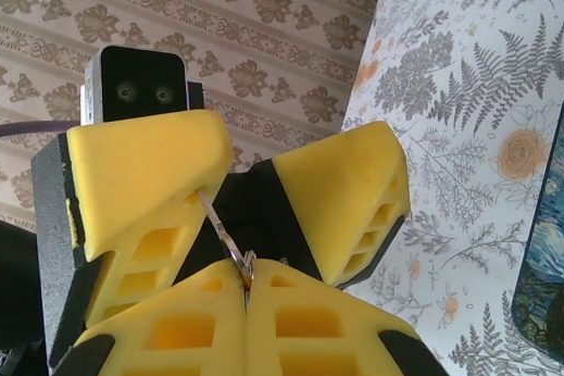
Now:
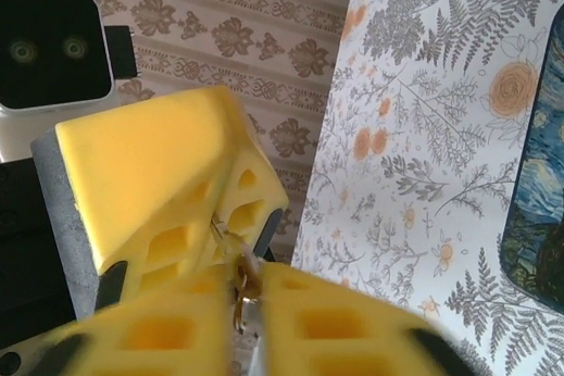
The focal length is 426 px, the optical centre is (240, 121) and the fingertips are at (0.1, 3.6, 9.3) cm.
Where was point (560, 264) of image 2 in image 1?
out of view
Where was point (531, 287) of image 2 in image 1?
[542, 342]
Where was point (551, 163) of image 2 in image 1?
[561, 228]
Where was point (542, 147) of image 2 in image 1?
[553, 212]
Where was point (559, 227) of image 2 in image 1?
out of view
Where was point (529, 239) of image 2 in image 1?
[540, 296]
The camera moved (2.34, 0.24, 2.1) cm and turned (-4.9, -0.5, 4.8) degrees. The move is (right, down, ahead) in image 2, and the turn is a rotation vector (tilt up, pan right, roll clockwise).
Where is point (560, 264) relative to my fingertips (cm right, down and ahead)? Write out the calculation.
Match in image 1: out of view, so can't triangulate
Depth by eye ≈ 15.8 cm
Right of the camera ≈ 12.1 cm
Down from the camera ≈ 5.4 cm
Offset = (right, down, depth) - fingertips = (12.1, 5.4, 15.8) - (0.1, 3.6, 9.3) = (12.0, 1.8, 6.5) cm
If I closed now, would that point be between the fingertips? no
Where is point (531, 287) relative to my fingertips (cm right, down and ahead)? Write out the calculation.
Match in image 1: (542, 342)
Lens distortion: small
With the camera's turn undone = (542, 342) rotated by (4.9, 0.5, -4.8) degrees = (552, 274)
Disparity in x = 552 - 531 = 21 px
Pixels from centre = 552 - 240 = 312 px
Depth = (focal length × move right - pixels from centre × move ahead) / disparity = (426 × 2.34 - 312 × 2.1) / 21 = (996.84 - 655.2) / 21 = 341.64 / 21 = 16.3 cm
Right of the camera ≈ 11.3 cm
Down from the camera ≈ 6.5 cm
Offset = (right, down, depth) - fingertips = (11.3, 6.5, 16.3) - (0.1, 3.6, 9.3) = (11.2, 2.9, 7.0) cm
If I closed now, would that point be between the fingertips? no
